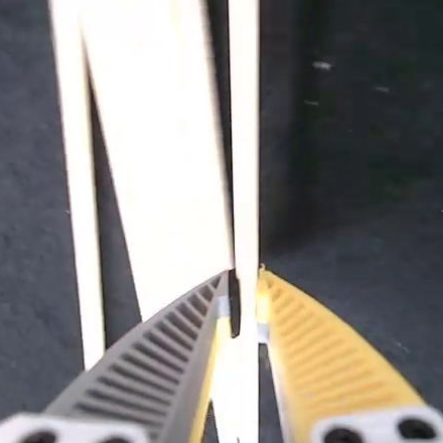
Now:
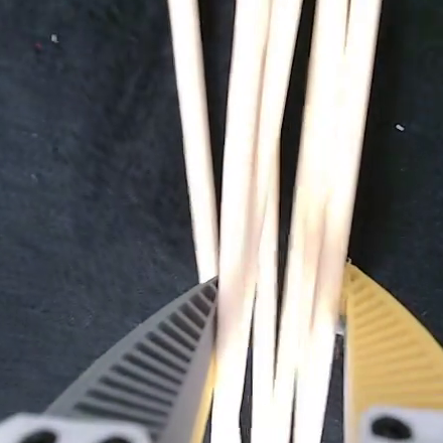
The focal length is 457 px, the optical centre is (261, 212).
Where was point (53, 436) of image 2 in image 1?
on the gripper
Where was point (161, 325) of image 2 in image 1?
on the gripper
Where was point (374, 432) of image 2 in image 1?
on the gripper
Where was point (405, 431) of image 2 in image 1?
on the gripper
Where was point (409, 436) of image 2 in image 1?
on the gripper
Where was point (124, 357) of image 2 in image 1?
on the gripper
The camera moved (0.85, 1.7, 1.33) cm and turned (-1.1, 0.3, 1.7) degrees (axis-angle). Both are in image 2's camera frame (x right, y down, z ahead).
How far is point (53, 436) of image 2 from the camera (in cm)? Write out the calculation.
Same point in image 1: it moves with the camera, so can't triangulate
Estimated depth ≈ 7.0 cm
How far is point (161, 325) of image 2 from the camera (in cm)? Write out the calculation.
Same point in image 1: it moves with the camera, so can't triangulate
Estimated depth ≈ 10.1 cm
